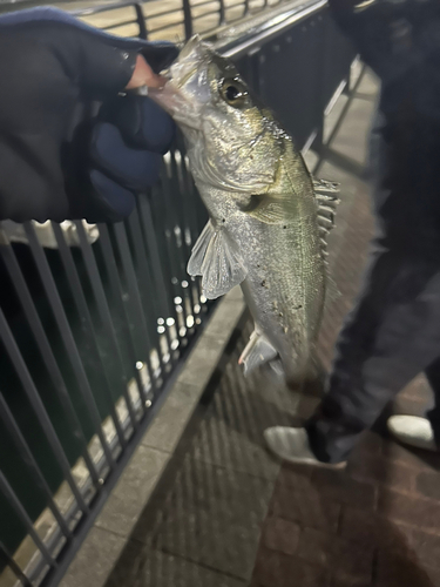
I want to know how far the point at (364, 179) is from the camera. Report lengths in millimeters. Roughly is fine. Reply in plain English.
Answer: Around 1126 millimeters.
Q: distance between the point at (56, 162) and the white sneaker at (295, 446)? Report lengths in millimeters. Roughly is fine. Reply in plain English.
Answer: 1017 millimeters or so.
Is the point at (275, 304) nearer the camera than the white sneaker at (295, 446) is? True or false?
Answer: True.
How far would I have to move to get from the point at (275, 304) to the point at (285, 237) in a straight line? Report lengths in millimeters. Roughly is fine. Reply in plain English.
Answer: About 117 millimeters, straight-line.
